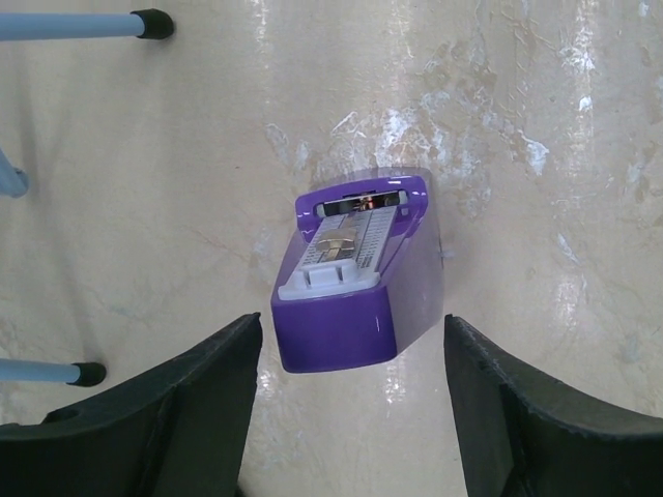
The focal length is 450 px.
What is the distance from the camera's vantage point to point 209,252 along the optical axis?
35.7cm

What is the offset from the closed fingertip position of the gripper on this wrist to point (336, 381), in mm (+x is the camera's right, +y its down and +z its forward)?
(-3, 79, 203)

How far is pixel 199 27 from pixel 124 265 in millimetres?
192

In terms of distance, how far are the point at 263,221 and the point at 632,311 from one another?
0.282 m

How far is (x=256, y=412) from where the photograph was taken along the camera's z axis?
0.367 meters

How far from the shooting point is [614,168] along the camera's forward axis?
295 millimetres

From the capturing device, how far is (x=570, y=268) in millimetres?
308

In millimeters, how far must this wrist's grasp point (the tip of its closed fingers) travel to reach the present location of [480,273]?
202

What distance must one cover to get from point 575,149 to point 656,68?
7.5cm

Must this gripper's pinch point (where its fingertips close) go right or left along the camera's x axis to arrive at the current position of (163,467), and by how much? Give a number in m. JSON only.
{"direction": "left", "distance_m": 0.037}

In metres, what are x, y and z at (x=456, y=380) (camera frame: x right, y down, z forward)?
(0.035, 0.037, 0.122)

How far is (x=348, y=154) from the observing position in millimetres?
328

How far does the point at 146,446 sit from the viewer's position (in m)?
0.076

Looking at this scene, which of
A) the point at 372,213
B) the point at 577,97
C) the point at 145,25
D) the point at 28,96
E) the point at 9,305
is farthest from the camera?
the point at 9,305

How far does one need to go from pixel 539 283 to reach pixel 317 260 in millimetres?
228

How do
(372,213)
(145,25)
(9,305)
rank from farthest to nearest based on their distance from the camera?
(9,305), (145,25), (372,213)

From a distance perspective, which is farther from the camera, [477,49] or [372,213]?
[477,49]

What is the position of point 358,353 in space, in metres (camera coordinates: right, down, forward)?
(0.009, 0.033, 0.138)

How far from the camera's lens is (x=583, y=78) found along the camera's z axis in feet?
0.957

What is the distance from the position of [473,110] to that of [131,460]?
301 mm

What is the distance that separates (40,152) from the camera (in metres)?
0.372

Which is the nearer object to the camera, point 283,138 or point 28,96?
point 283,138

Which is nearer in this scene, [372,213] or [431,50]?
[372,213]

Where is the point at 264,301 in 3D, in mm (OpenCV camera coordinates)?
(-51, 42, 354)

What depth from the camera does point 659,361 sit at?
0.304 meters

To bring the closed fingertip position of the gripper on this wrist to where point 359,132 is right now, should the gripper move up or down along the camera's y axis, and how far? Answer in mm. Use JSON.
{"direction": "up", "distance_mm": 110}

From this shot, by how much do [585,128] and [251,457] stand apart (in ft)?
1.187
